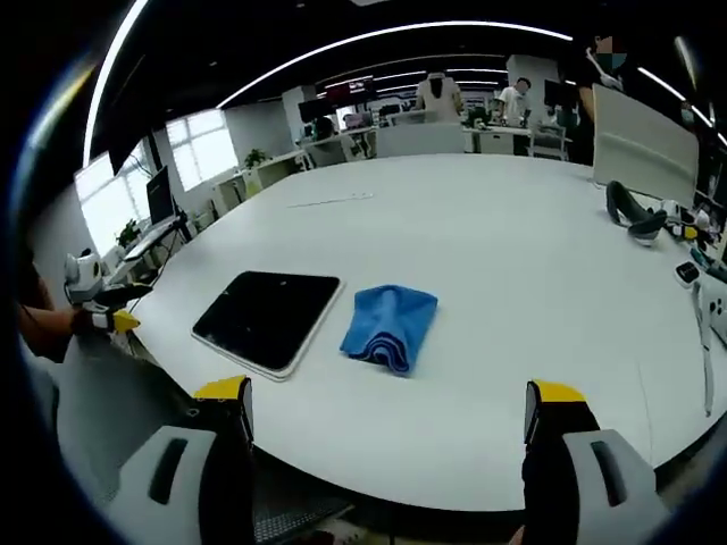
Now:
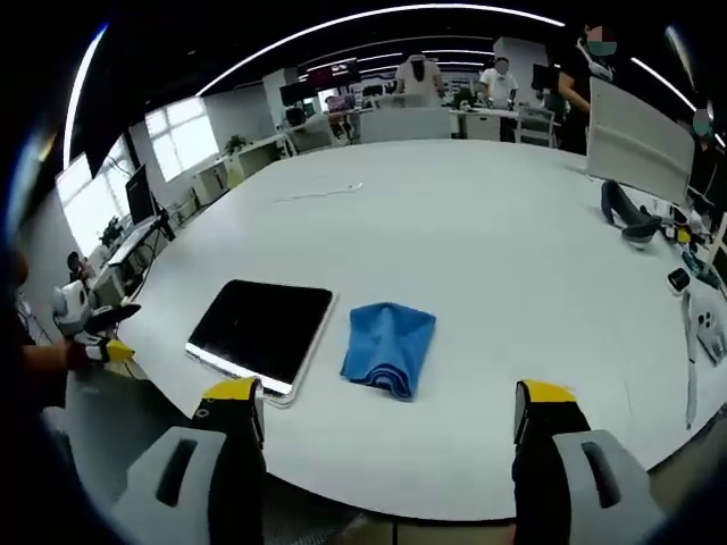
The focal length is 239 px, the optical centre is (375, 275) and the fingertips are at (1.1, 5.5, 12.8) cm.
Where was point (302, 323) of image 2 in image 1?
[308, 307]
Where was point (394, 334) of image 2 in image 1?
[396, 313]
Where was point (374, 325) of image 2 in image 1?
[376, 305]
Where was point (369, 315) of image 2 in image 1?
[372, 296]
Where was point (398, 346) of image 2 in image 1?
[398, 324]
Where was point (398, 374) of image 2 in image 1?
[395, 343]
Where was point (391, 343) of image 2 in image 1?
[392, 320]
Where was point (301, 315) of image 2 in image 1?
[307, 300]
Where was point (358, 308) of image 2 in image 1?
[363, 290]
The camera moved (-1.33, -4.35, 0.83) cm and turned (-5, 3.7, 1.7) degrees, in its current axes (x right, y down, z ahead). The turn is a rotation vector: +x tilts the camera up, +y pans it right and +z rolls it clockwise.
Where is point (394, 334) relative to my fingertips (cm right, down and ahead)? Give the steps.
Same point in image 1: (396, 313)
Lens distortion: small
Without the rotation = (396, 313) rotated by (5, -3.7, -1.7) degrees = (381, 291)
Disparity in y = 291 − 334 = -43 px
Pixels from centre = 291 − 275 = 16 px
Depth = (focal length × move down − pixels from centre × move ahead) / disparity = (239 × (-4.35) − 16 × 0.83) / (-43) = (-1039.65 − 13.28) / (-43) = -1052.93 / (-43) = 24.5 cm
Right of the camera ≈ 2.0 cm
Down from the camera ≈ 6.2 cm
Offset = (right, down, depth) − fingertips = (2.0, 6.2, 24.5) − (1.1, 5.5, 12.8) = (0.9, 0.7, 11.7) cm
Would closing now pinch that exact spot? no
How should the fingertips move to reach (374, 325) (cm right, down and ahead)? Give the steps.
Same point in image 1: (376, 305)
Lens distortion: small
Without the rotation = (376, 305) rotated by (5, -3.7, -1.7) degrees = (361, 284)
Disparity in y = 284 − 325 = -41 px
Pixels from centre = 284 − 275 = 9 px
Depth = (focal length × move down − pixels from centre × move ahead) / disparity = (239 × (-4.35) − 9 × 0.83) / (-41) = (-1039.65 − 7.47) / (-41) = -1047.12 / (-41) = 25.5 cm
Right of the camera = (x − centre x) × depth / focal length = (374 − 375) × 25.5 / 239 = -0.1 cm
Down from the camera = (y − centre y) × depth / focal length = (325 − 275) × 25.5 / 239 = 5.3 cm
Offset = (right, down, depth) − fingertips = (-0.1, 5.3, 25.5) − (1.1, 5.5, 12.8) = (-1.2, -0.2, 12.7) cm
Would closing now pinch that exact spot? no
